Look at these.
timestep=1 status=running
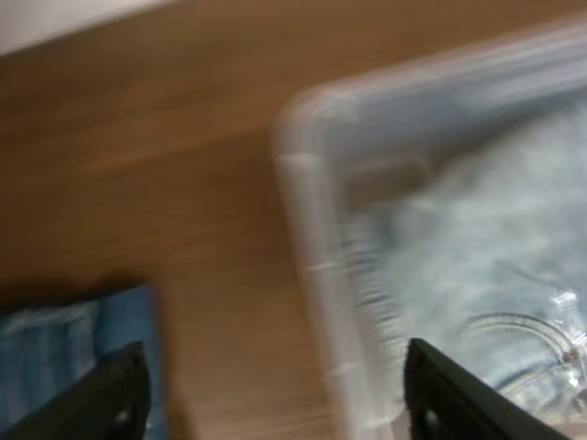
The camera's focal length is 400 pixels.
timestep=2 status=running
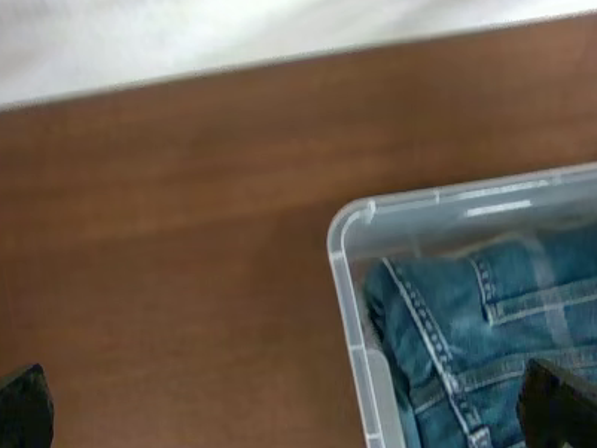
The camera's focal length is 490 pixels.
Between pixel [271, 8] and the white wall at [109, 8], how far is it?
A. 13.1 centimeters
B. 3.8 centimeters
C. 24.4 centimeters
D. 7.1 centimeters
A. 13.1 centimeters
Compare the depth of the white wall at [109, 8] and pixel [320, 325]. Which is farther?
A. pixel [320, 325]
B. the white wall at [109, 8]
A. pixel [320, 325]
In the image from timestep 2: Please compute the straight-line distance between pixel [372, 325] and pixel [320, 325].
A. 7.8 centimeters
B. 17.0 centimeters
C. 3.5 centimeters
A. 7.8 centimeters
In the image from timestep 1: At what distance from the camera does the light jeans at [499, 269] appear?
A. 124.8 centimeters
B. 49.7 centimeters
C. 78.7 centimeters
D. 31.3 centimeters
D. 31.3 centimeters
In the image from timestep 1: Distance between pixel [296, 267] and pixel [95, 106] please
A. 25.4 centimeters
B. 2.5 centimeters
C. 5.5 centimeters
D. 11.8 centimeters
A. 25.4 centimeters
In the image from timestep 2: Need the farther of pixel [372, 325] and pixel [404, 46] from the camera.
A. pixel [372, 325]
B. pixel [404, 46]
B. pixel [404, 46]
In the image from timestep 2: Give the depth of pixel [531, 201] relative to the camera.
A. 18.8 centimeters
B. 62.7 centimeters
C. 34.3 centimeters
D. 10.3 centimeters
C. 34.3 centimeters
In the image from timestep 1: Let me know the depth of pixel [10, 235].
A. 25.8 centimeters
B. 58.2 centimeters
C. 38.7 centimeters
C. 38.7 centimeters
